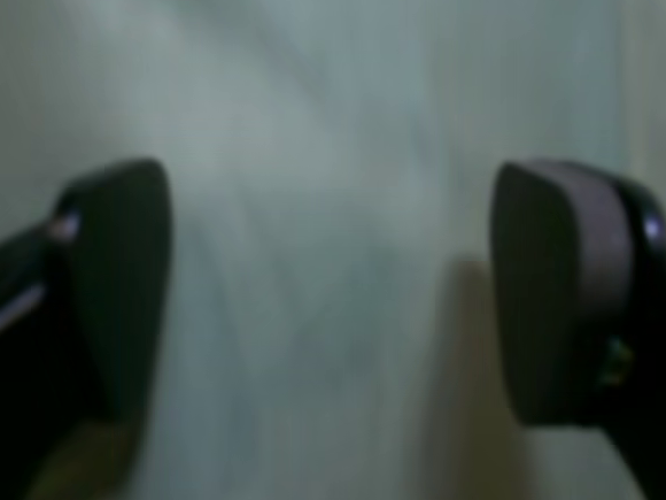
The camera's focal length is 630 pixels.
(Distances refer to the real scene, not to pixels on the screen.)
Input: Length of the straight line joining the spot at column 483, row 352 and the spot at column 339, row 86?
Output: approximately 2.5 inches
Input: From this vantage point, how far off is the spot at column 339, row 86?
Output: approximately 5.3 inches
Input: What's the length of the vector from the spot at column 194, row 272 to the spot at column 121, row 497?
Output: approximately 1.8 inches
